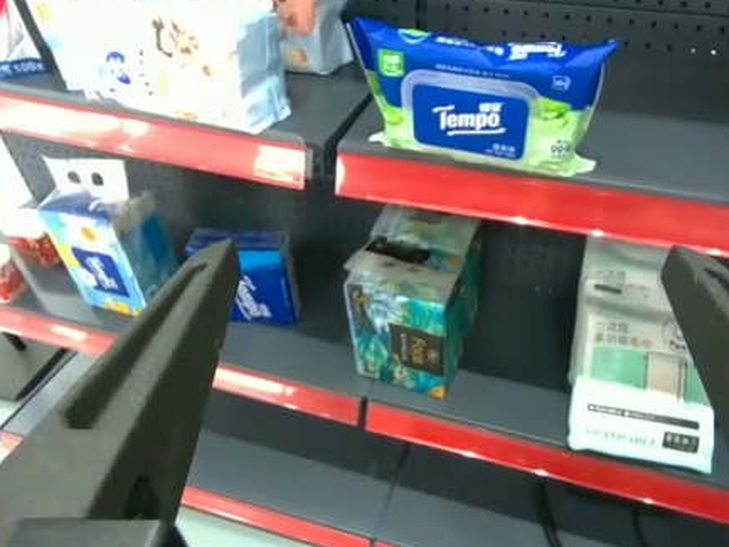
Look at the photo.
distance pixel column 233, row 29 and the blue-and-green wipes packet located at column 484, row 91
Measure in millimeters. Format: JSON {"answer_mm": 218}
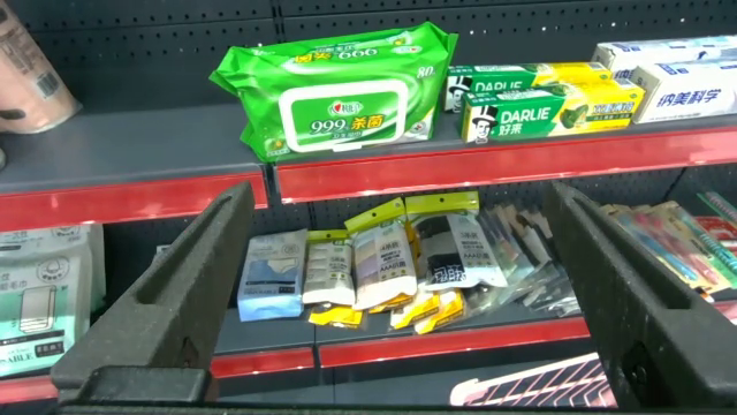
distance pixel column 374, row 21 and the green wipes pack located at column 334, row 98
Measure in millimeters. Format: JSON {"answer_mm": 328}
